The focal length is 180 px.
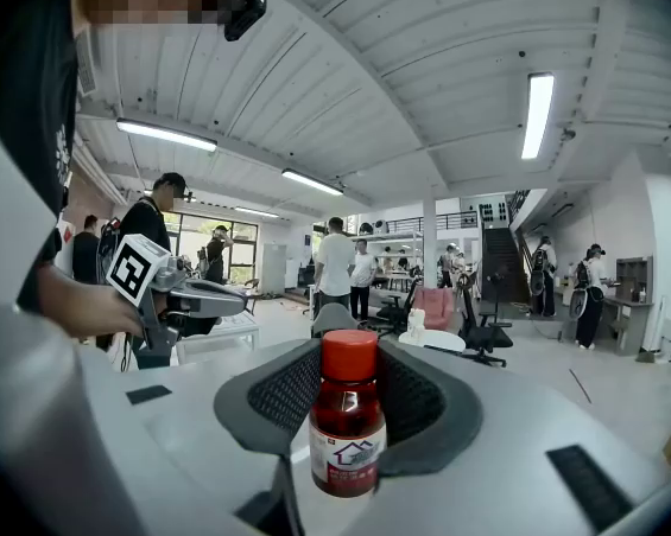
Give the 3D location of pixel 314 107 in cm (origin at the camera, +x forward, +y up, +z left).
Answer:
(156.9, 177.1, 26.7)

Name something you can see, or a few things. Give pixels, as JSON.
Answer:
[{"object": "small bottle", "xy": [348, 431]}]

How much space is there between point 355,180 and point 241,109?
95.81 inches

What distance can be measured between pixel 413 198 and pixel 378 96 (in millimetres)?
2793

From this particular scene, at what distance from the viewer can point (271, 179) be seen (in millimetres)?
3477

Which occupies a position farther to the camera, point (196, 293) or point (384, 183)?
point (384, 183)

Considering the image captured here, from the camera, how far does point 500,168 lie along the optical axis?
6.861 feet

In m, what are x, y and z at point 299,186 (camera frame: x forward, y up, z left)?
(3.838, 1.836, 0.828)

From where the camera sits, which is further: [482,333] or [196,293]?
[482,333]

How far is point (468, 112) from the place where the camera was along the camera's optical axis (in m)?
1.245

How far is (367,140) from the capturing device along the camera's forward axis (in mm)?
2114

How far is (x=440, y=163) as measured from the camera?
93.80 inches

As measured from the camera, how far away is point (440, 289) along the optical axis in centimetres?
286.1

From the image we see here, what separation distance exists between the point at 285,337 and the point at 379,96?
3.607 metres

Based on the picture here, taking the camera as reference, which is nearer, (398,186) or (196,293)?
(196,293)

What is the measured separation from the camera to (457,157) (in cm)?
212.0

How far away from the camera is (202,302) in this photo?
221 mm

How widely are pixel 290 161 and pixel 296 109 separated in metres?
1.181
